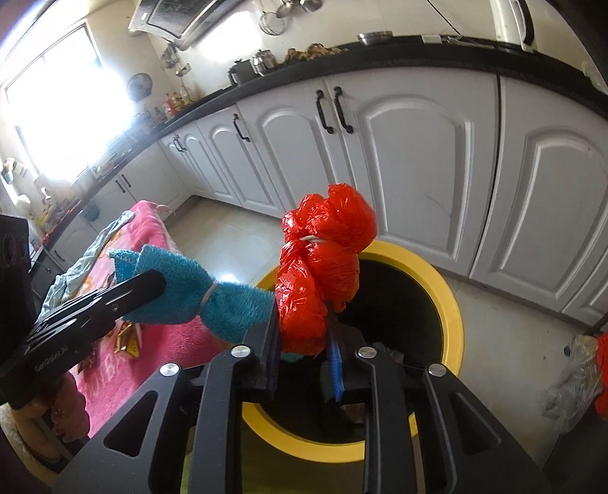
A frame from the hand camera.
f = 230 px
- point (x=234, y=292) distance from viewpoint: 168 mm.
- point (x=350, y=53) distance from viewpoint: 338 mm.
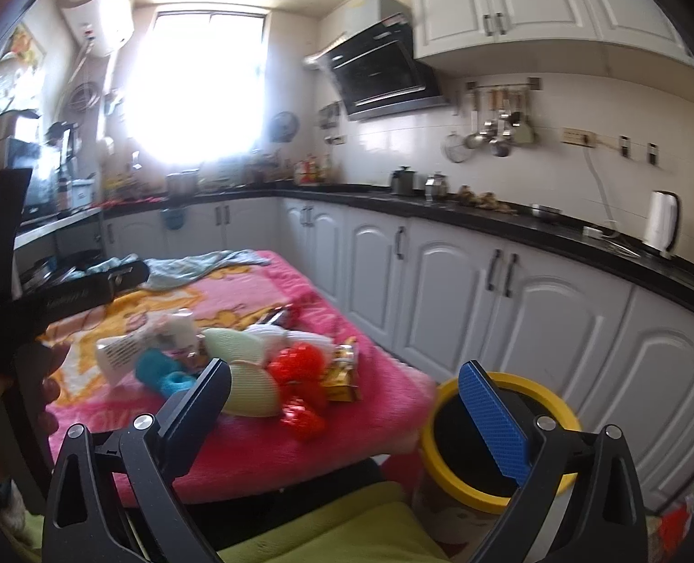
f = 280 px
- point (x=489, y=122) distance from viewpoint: 1100 mm.
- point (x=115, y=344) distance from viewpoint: 273 mm.
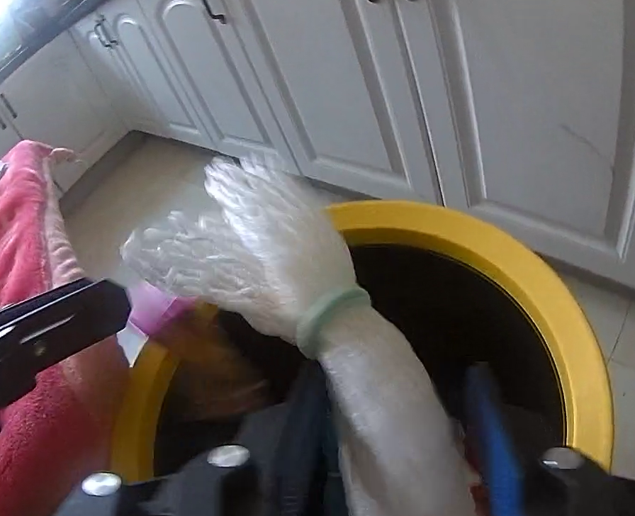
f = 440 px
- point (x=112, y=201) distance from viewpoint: 1636 mm.
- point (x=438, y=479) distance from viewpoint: 110 mm.
